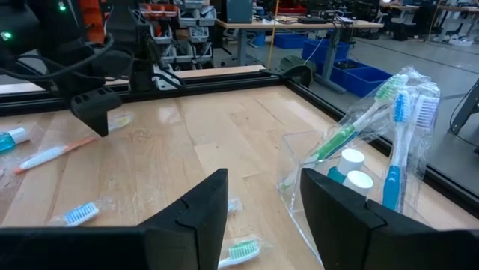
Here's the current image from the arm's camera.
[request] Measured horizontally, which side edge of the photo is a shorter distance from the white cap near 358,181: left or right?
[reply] Right.
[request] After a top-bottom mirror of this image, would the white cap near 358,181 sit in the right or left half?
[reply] Right.
